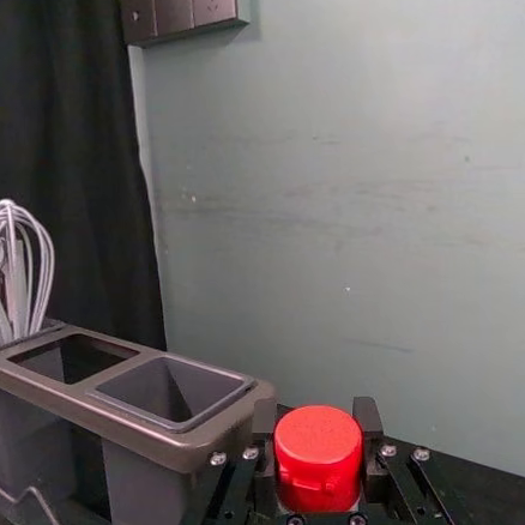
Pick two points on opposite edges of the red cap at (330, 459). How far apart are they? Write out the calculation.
Physical size ≈ 2.6 cm
Edges: (275, 459), (362, 459)
Apparent size = 362 − 275 = 87 px
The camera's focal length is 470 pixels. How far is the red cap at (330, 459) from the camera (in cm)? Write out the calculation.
Depth = focal length × physical size ÷ apparent size = 470 × 2.6 ÷ 87 = 14.0 cm
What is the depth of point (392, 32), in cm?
65.5
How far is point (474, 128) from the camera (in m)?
0.625
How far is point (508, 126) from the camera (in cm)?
60.3
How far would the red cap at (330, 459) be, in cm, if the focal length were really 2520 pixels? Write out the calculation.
Depth = focal length × physical size ÷ apparent size = 2520 × 2.6 ÷ 87 = 75.3 cm
